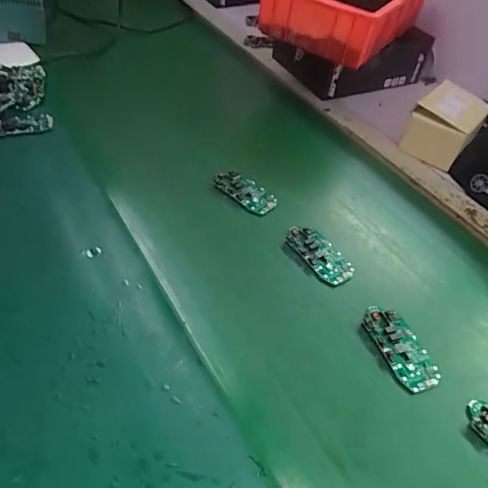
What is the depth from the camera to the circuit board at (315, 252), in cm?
52.6
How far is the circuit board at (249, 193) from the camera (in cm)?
59.1
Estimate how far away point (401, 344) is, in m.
0.440
